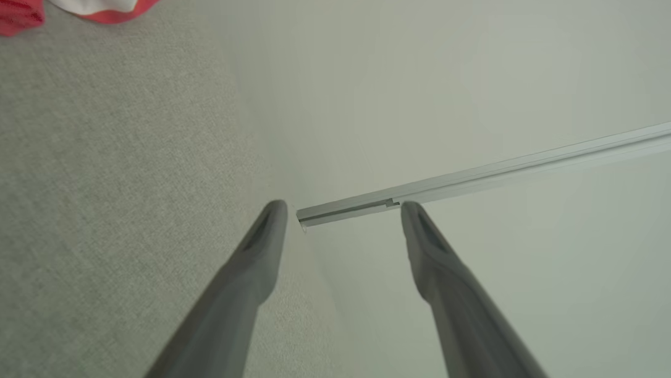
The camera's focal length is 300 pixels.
**depth from camera for the point at <91, 347>**
about 15.1 centimeters

**I'd like the distance from the camera to the point at <363, 270>.**
about 84.9 centimeters

**does the camera sit more than 40 centimeters from the point at <654, 34>**
yes

